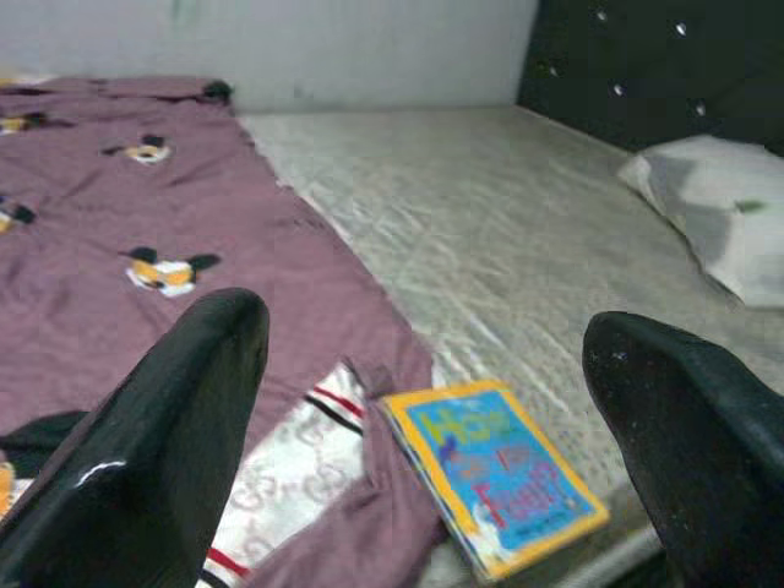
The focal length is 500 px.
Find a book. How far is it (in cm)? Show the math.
Location: (495, 472)
Edge pixels: (451, 386), (548, 554)
Apparent size = √((548 − 451)² + (554 − 386)²) = 194 px
True size ≈ 18.2 cm
Distance from the camera = focal length × true size / apparent size = 500 × 18.2 / 194 = 46.9 cm
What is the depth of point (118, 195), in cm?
84.3
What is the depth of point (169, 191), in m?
0.878
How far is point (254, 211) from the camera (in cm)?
84.9
